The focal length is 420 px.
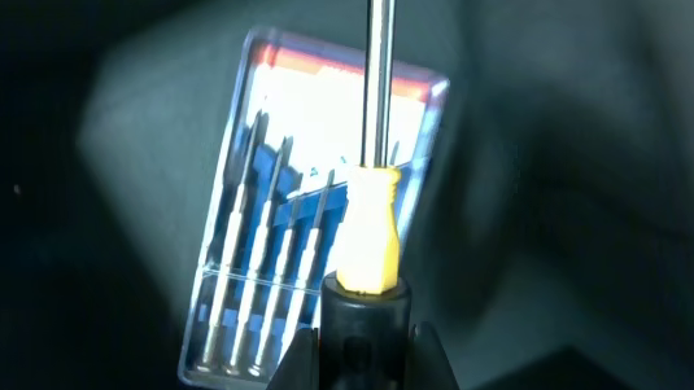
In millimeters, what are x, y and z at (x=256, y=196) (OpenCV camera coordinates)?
(-35, 1, 160)

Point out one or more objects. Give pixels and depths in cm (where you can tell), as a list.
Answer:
- yellow-handled screwdriver [366, 237]: 8.0 cm
- clear case [253, 288]

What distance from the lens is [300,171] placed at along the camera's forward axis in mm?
160

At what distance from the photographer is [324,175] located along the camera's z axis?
16.1 cm

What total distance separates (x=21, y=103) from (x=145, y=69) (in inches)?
1.83

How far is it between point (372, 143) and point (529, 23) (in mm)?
121

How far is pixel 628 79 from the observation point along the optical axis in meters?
0.177

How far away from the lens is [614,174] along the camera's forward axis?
0.181 m

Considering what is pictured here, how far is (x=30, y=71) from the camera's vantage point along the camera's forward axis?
5.65 inches

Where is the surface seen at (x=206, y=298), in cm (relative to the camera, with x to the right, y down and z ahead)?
(-5.6, 4.1, 16.3)

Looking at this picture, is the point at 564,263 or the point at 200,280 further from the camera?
the point at 564,263

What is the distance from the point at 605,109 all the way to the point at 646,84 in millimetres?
20

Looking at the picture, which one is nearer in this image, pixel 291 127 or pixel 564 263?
pixel 291 127

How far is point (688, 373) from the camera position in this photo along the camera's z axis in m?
0.201

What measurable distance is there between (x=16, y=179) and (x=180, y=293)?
7.4 centimetres

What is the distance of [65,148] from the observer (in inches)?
5.88

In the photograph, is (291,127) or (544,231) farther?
(544,231)

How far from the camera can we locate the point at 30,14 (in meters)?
0.140
